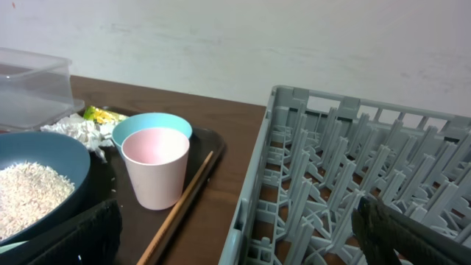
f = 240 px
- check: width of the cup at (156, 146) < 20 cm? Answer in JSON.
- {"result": true}
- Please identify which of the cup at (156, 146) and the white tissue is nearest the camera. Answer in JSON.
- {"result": "cup"}
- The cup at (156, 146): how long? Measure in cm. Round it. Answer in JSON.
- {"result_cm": 10}
